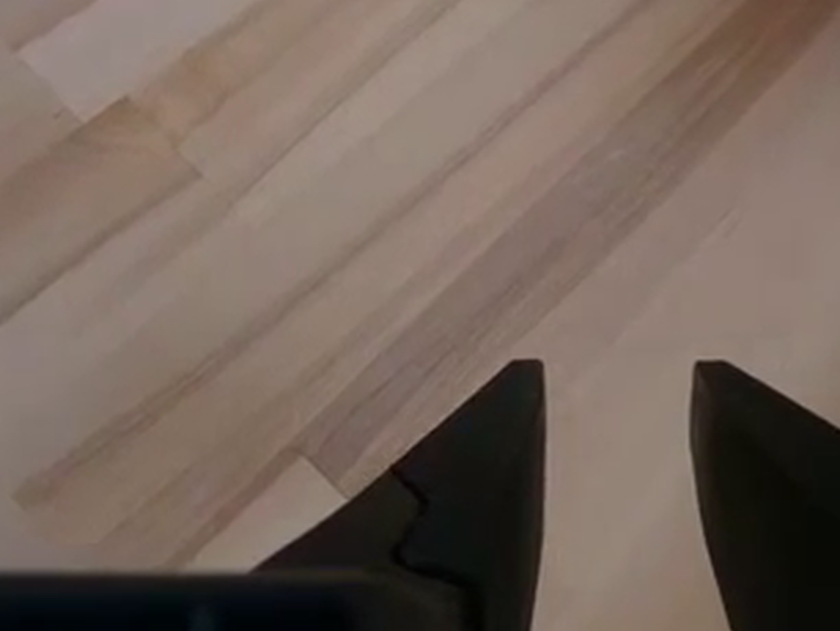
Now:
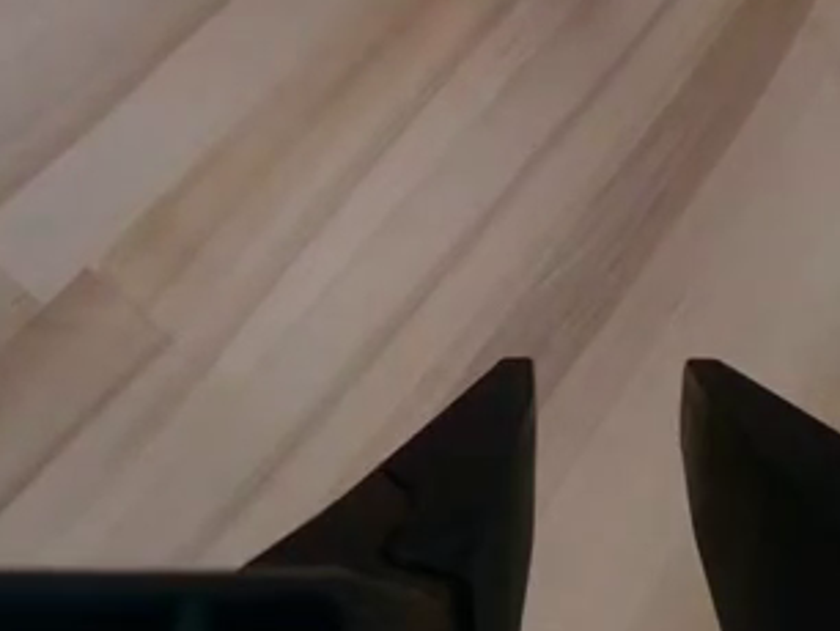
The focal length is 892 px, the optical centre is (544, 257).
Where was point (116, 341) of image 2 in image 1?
[149, 166]
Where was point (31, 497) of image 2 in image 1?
[53, 298]
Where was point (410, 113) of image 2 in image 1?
out of view
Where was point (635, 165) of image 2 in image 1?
[686, 74]
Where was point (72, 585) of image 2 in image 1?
on the gripper
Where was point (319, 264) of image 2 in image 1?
[352, 123]
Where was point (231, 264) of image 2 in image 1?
[266, 111]
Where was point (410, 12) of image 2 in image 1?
out of view
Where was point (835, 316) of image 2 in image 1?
out of view
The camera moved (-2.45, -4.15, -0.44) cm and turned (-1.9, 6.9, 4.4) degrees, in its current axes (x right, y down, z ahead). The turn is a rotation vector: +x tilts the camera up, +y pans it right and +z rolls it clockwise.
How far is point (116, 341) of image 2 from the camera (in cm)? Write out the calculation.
Same point in image 1: (149, 166)
Lens distortion: small
With the camera's turn undone = (149, 166) rotated by (1.9, -6.9, -4.4) degrees = (3, 166)
Parallax in y = 166 − 341 = -175 px
Pixels from centre = 166 − 257 = -91 px
Depth = (focal length × move down − pixels from centre × move ahead) ÷ parallax = (892 × (-4.15) − (-91) × (-0.44)) ÷ (-175) = (-3701.8 − 40.04) ÷ (-175) = -3741.84 ÷ (-175) = 21.4 cm
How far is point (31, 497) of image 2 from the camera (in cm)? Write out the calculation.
Same point in image 1: (53, 298)
Lens distortion: small
With the camera's turn undone = (53, 298) rotated by (1.9, -6.9, -4.4) degrees = (-93, 315)
Parallax in y = 315 − 497 = -182 px
Pixels from centre = 315 − 257 = 58 px
Depth = (focal length × move down − pixels from centre × move ahead) ÷ parallax = (892 × (-4.15) − 58 × (-0.44)) ÷ (-182) = (-3701.8 − (-25.52)) ÷ (-182) = -3676.28 ÷ (-182) = 20.2 cm
